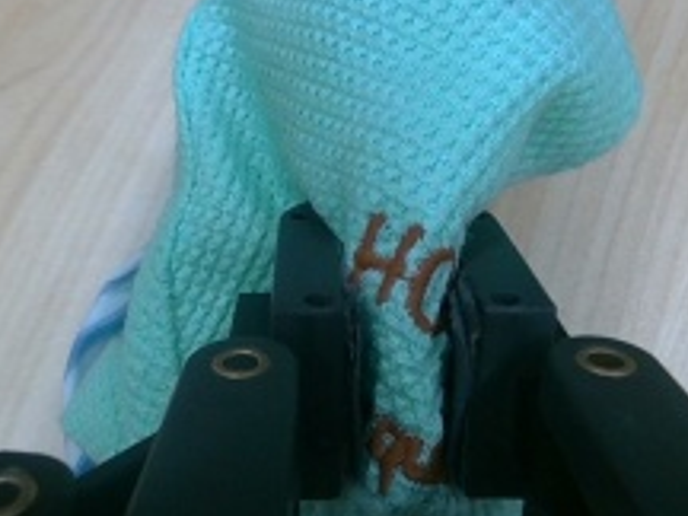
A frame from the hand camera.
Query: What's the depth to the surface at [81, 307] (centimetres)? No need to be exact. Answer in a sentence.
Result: The image puts the surface at [81, 307] at a depth of 17 cm.
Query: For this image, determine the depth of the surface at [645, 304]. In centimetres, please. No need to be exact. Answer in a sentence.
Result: Along the camera's viewing axis, the surface at [645, 304] is 16 cm out.
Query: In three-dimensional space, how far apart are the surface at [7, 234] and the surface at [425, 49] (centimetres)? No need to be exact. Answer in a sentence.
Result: The distance from the surface at [7, 234] to the surface at [425, 49] is 14 cm.
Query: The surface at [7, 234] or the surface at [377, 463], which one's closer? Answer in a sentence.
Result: Of the surface at [377, 463] and the surface at [7, 234], the camera is closer to the surface at [377, 463].
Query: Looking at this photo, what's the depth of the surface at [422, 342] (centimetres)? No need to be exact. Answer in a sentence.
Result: In this image, the depth of the surface at [422, 342] is roughly 9 cm.
